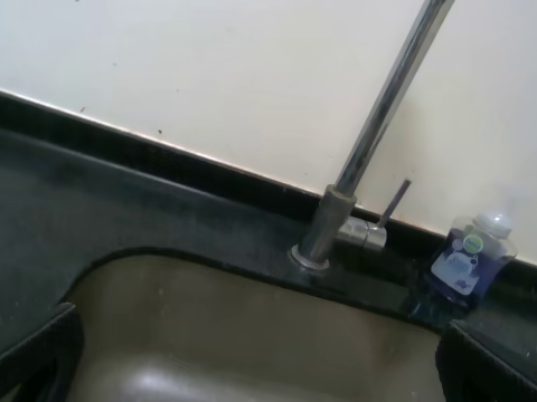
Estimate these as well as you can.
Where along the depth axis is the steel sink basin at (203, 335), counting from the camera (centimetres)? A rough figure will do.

40

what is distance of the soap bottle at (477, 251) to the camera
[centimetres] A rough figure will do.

44

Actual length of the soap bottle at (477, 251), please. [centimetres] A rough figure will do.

12

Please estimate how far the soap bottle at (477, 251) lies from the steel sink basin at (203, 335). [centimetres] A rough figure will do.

34

